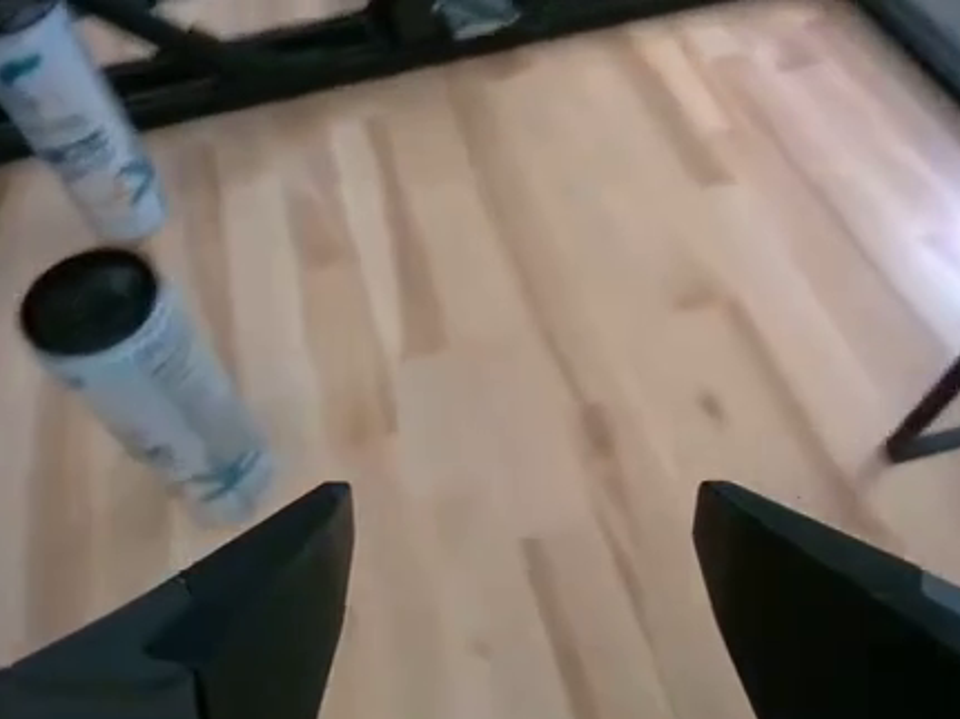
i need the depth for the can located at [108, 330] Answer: 266 millimeters.
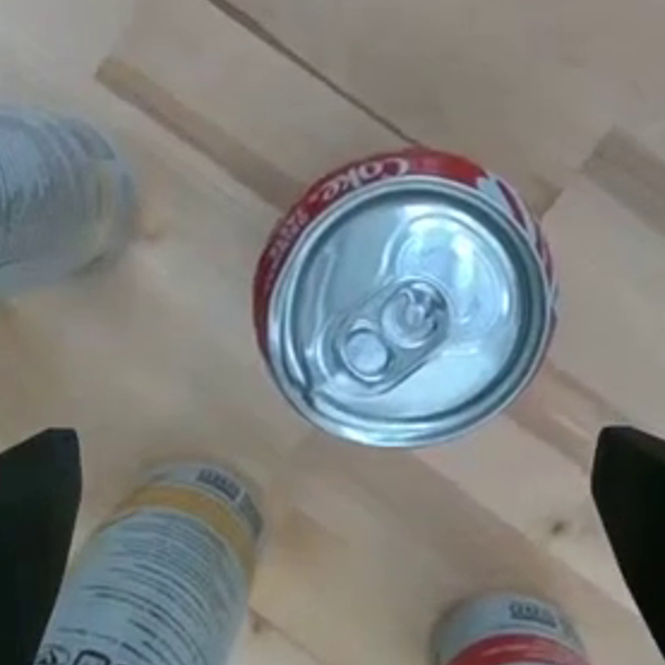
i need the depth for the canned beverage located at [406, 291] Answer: 150 millimeters.
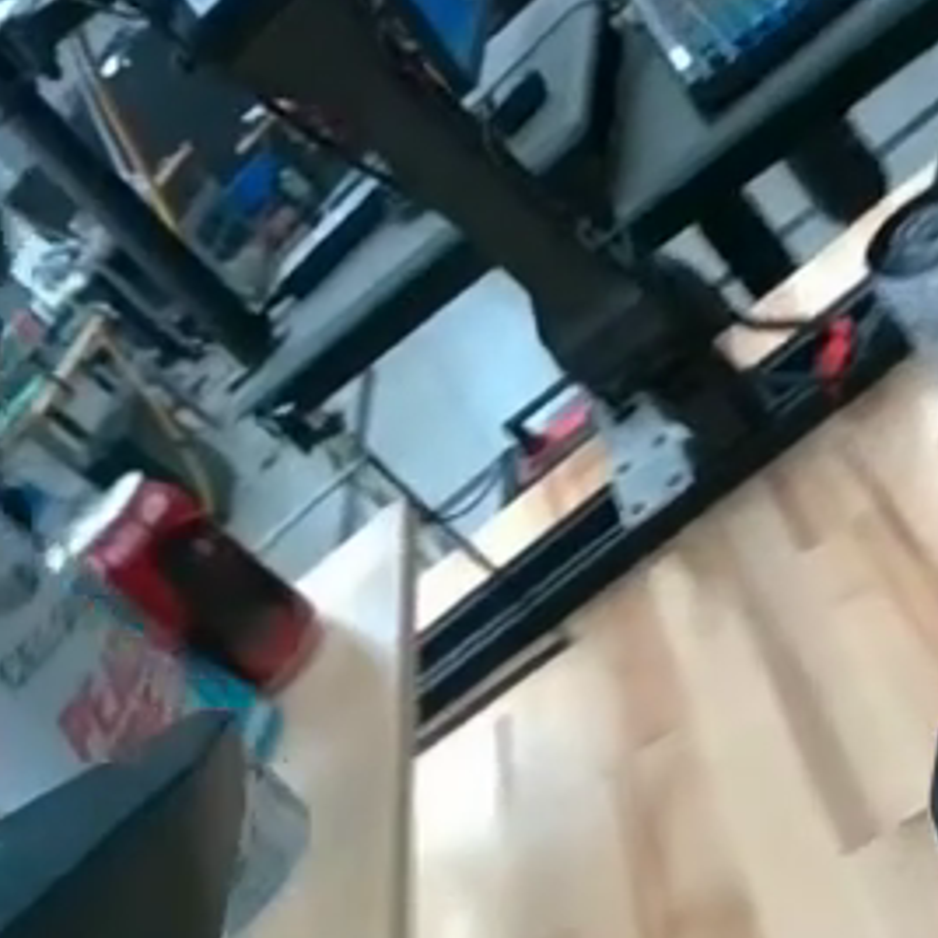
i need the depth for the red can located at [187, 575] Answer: 556 millimeters.
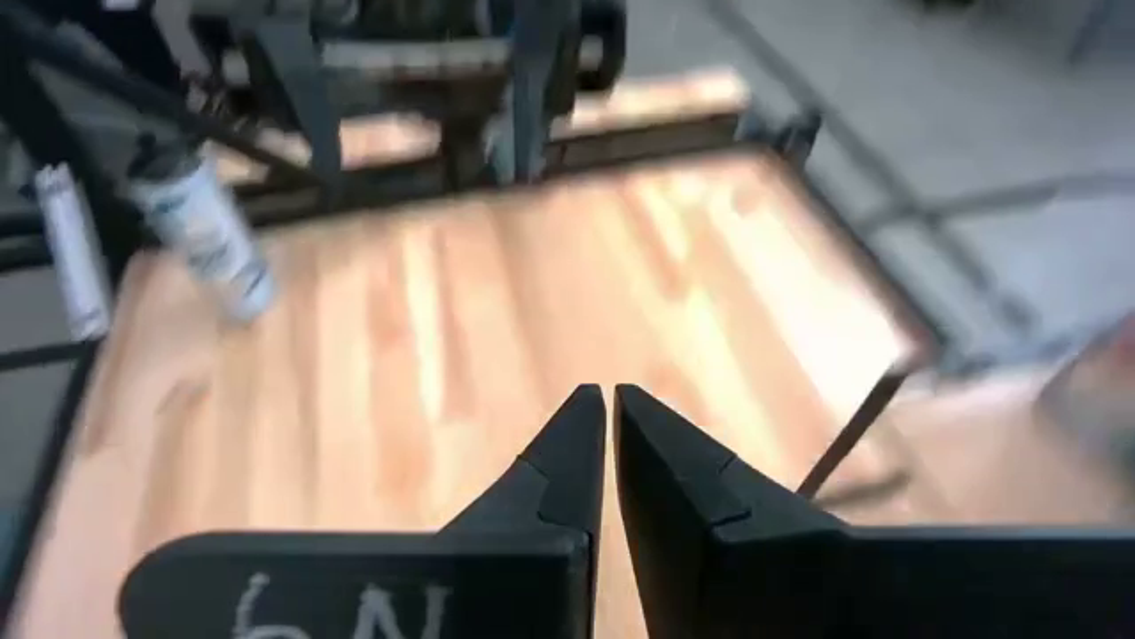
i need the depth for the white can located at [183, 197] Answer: 436 millimeters.
